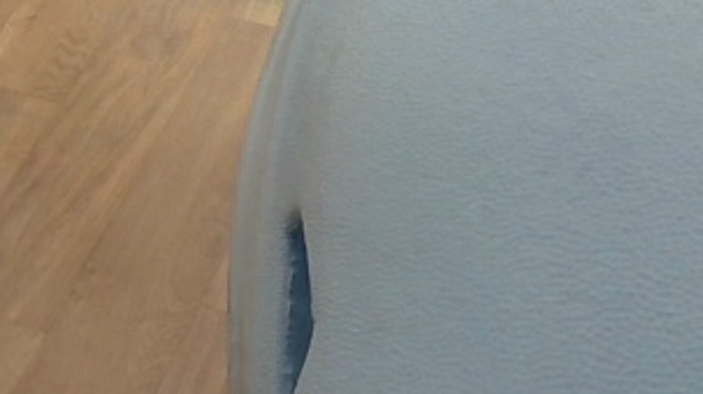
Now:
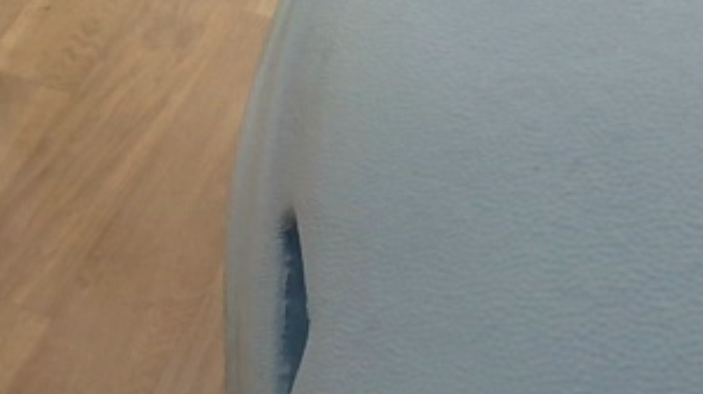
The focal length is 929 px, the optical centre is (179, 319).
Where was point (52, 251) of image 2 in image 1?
[44, 265]
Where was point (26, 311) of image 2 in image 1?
[20, 327]
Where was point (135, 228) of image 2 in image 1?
[128, 239]
